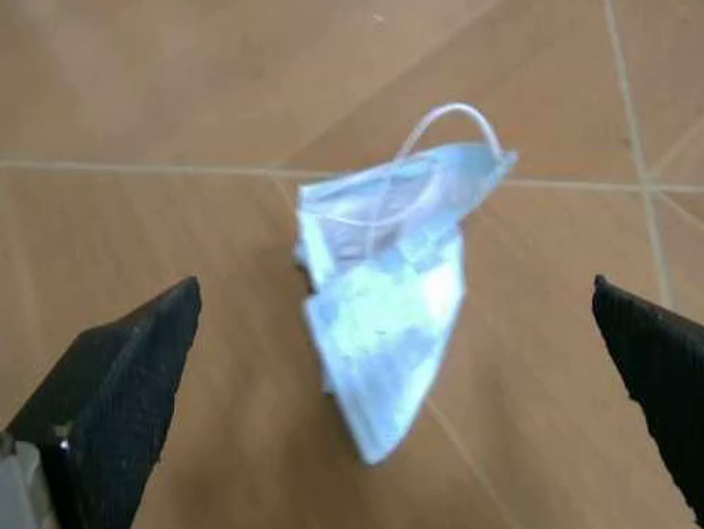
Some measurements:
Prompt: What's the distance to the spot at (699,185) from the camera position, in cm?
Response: About 23.3 centimetres.

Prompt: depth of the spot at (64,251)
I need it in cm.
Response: About 26.4 centimetres.

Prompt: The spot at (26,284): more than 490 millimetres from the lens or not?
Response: No.

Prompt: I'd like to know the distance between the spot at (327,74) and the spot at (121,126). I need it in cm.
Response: About 14.2 centimetres.

